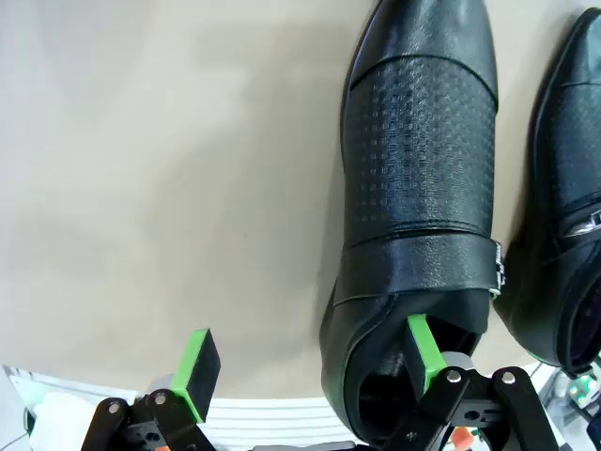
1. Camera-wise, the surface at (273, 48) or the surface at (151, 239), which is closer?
surface at (273, 48)
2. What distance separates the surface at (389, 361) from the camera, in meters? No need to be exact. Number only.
0.14
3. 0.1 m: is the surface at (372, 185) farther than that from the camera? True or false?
True.
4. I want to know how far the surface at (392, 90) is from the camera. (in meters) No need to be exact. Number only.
0.14
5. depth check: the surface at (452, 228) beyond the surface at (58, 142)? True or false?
False.
